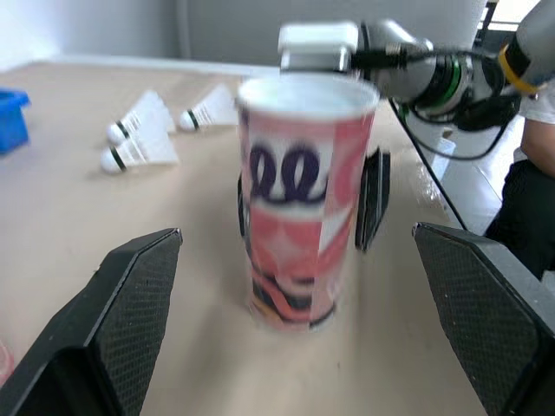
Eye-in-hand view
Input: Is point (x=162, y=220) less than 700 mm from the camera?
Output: Yes
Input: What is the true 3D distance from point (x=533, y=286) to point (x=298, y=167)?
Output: Roughly 103 mm.
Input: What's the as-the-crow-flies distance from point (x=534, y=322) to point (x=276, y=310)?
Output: I get 162 mm.
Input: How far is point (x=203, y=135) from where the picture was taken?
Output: That's 460 mm.
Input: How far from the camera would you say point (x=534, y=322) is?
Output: It's 58 mm away.
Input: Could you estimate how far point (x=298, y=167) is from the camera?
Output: 153 mm or so.
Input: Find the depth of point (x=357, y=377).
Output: 193 mm.
